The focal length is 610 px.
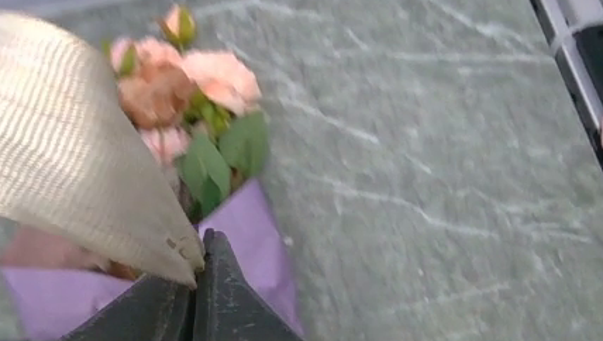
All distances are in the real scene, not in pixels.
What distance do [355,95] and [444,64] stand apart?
0.072 metres

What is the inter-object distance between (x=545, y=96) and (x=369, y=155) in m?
0.133

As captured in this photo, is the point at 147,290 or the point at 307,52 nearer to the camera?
the point at 147,290

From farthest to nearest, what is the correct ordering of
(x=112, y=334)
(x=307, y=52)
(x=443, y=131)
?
(x=307, y=52)
(x=443, y=131)
(x=112, y=334)

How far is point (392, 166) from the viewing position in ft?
1.451

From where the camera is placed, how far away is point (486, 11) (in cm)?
50.0

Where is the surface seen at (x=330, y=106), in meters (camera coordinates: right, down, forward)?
(0.021, -0.049, 0.471)

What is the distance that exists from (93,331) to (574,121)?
0.429 metres

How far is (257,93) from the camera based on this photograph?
441mm

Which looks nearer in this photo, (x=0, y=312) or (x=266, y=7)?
(x=0, y=312)

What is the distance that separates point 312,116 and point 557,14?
205 millimetres

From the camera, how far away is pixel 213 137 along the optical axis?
42.0 cm

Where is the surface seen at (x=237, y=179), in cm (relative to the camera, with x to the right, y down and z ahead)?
(-4.4, 0.6, 40.4)

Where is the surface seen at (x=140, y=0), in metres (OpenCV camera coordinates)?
(-0.149, -0.157, 0.547)

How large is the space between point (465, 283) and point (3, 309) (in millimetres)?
318

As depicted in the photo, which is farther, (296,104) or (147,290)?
(296,104)

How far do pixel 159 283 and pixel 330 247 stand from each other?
31.9cm

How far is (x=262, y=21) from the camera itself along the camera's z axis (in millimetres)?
518

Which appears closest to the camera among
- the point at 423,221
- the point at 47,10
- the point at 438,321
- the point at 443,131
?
the point at 438,321

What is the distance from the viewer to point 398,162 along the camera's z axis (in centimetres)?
44.4

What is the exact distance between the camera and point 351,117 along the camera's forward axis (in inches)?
18.27

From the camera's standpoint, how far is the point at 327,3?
520 millimetres

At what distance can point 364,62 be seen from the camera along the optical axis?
48.8 cm
